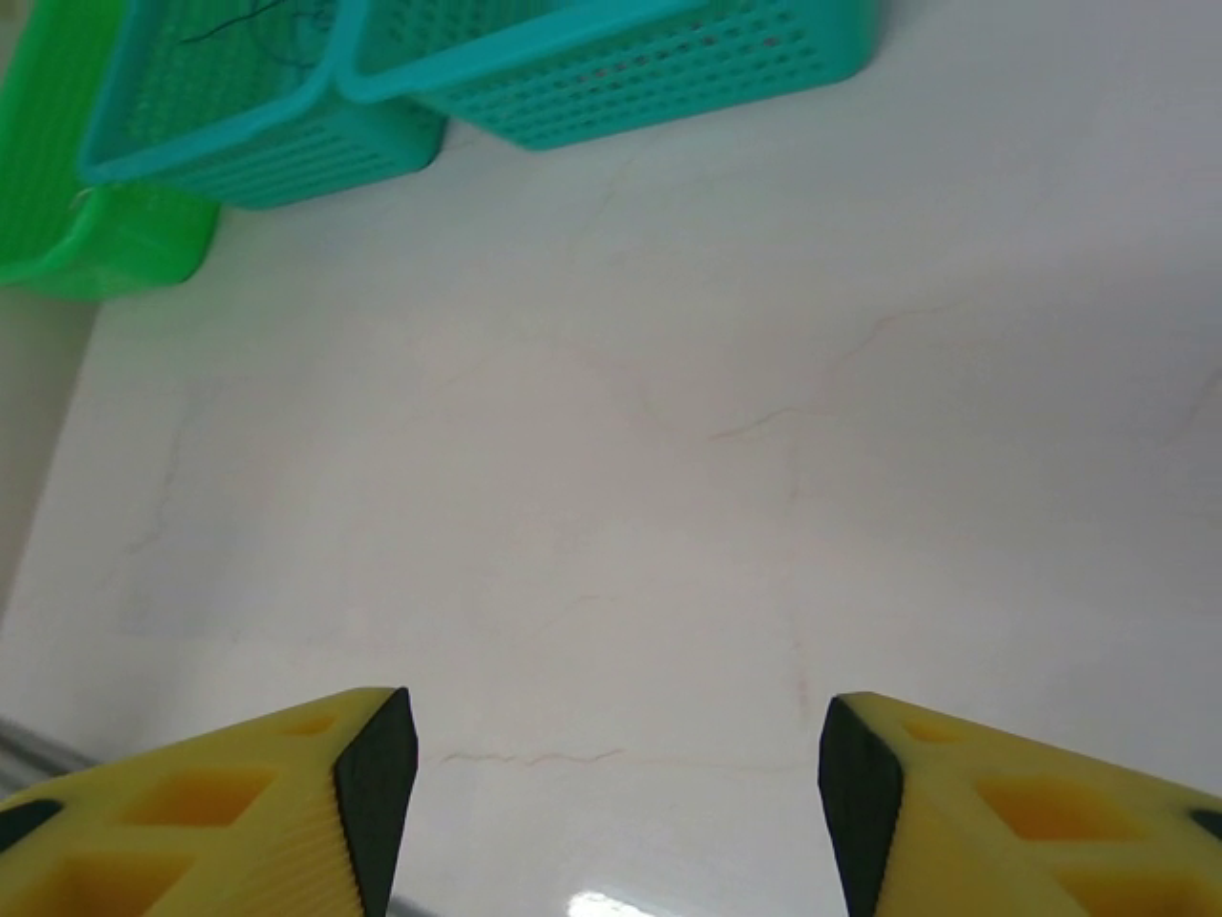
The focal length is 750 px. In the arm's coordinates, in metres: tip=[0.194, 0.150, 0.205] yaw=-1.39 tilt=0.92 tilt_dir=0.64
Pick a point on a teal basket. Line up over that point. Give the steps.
Teal basket: at (548, 75)
Where the gripper would land: (909, 718)
Gap right in the image ≈ -0.105 m
Gap up in the image ≈ 0.266 m
Image right, in the arm's axes = (cos(yaw), sin(yaw)) = (cos(-1.39), sin(-1.39)) = (0.180, -0.984)
Image up, in the arm's axes = (-sin(yaw), cos(yaw)) = (0.984, 0.180)
Move = gap right · image right + gap up · image up = -0.105 · (0.180, -0.984) + 0.266 · (0.984, 0.180) = (0.243, 0.151) m
New position = tip + move = (0.194, 0.150) + (0.243, 0.151) = (0.437, 0.301) m
Length of the move = √(0.243² + 0.151²) = 0.286 m
Lined up before moving (within 0.02 m)? 0.286 ≥ 0.02, so no
